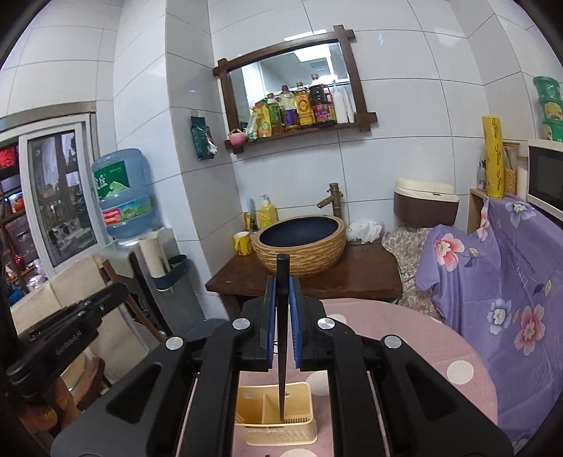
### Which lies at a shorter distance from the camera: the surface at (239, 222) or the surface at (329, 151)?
The surface at (329, 151).

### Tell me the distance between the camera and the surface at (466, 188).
Roughly 79.7 centimeters.

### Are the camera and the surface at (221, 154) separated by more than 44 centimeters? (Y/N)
Y.

